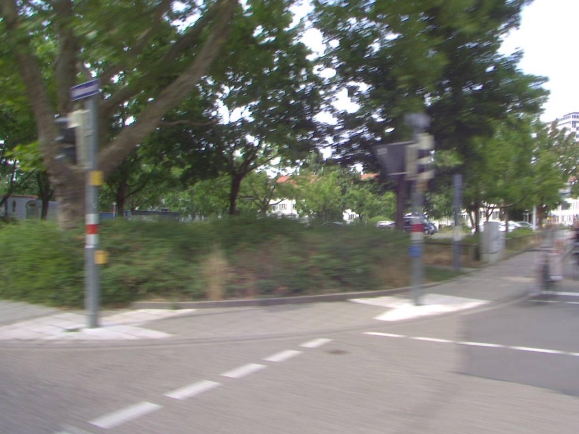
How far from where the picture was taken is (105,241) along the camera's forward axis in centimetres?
947

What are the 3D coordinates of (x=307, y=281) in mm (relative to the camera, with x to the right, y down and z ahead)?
(379, 1215, 8933)

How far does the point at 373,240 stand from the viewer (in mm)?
10494

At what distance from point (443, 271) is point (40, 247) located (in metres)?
9.96

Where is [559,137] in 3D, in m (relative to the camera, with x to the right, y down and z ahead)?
(27.36, -7.83, 43.25)

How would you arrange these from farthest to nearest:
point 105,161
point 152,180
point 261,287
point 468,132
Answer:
point 152,180 → point 468,132 → point 105,161 → point 261,287

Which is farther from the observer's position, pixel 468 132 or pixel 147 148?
pixel 147 148

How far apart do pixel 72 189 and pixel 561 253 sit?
10.2m

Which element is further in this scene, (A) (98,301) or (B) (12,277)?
(B) (12,277)

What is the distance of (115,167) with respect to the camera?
33.3 feet

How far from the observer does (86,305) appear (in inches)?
337

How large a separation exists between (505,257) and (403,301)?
11.4 metres

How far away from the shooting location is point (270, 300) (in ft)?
28.2

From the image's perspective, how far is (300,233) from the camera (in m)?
11.1

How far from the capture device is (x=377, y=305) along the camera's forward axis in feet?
28.2

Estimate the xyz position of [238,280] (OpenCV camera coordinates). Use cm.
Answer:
(-94, 118, 888)

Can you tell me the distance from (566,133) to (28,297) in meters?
48.0

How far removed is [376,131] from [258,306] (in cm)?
1354

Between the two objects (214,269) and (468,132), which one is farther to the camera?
(468,132)

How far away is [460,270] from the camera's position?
12.7m

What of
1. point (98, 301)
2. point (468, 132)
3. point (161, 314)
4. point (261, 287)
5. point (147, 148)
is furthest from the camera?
point (147, 148)

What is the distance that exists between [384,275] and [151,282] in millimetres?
4740

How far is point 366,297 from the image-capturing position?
909cm
